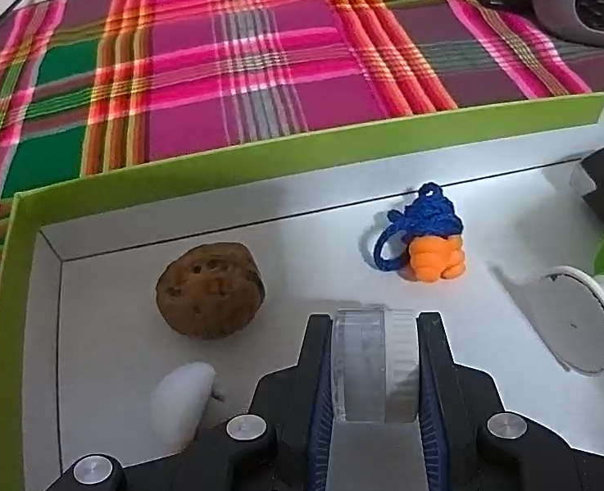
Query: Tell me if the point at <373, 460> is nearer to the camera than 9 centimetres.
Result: Nope
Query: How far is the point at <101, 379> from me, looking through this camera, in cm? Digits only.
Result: 13.7
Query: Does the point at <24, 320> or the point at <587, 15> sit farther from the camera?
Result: point at <587, 15>
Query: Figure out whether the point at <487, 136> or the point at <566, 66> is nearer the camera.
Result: point at <487, 136>
